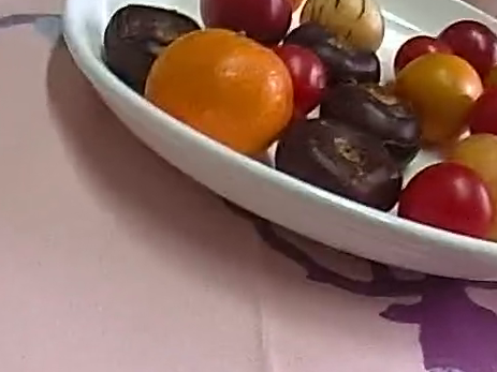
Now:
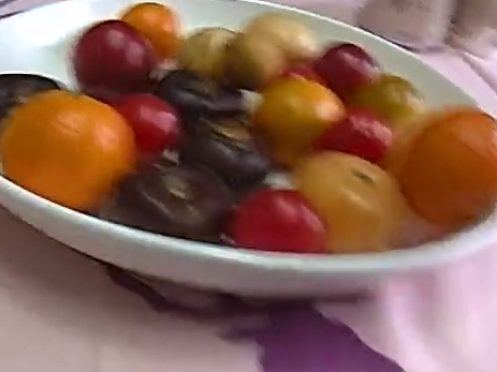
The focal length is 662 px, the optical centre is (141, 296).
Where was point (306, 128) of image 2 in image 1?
[455, 102]
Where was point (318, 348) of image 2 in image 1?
[473, 336]
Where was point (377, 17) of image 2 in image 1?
out of view
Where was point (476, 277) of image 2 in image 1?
out of view
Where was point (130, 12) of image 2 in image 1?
out of view
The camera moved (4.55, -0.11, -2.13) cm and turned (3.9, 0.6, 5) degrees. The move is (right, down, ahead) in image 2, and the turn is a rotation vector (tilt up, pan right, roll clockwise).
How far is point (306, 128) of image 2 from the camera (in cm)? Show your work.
Match in image 1: (455, 102)
Lens distortion: too large to triangulate
Depth ~ 25.6 cm
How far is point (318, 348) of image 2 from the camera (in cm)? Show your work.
Match in image 1: (473, 336)
Lens distortion: too large to triangulate
Depth ~ 21.0 cm
